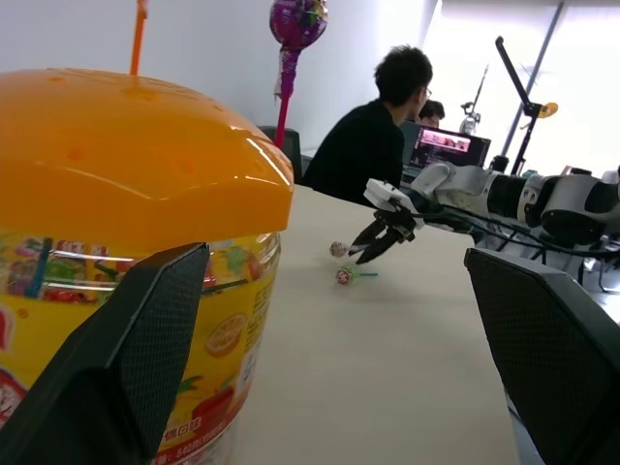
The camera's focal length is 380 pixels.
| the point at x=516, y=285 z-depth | 77 mm |
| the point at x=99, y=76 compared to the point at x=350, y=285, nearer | the point at x=99, y=76 |
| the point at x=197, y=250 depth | 92 mm |
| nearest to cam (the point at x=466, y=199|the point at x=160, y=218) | the point at x=160, y=218 |
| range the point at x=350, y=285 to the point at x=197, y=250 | 427 mm |
